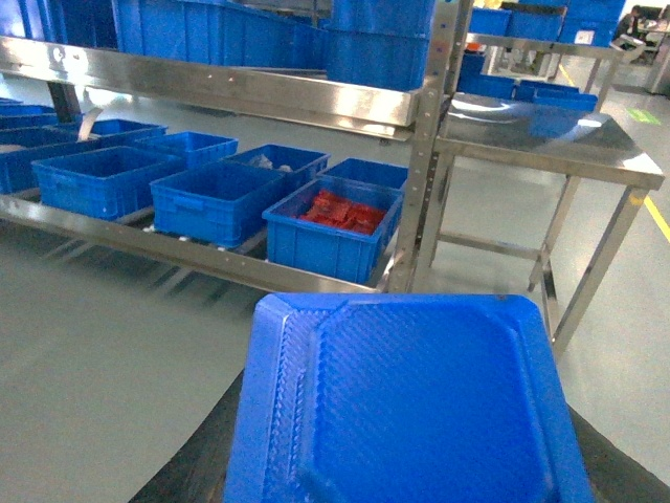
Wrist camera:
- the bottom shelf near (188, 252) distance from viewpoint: 1.37 m
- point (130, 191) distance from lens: 1.48 m
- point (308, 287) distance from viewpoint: 1.28 m
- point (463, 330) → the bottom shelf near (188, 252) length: 1.40 m
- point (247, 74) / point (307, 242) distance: 0.48 m
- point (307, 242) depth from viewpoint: 1.25 m
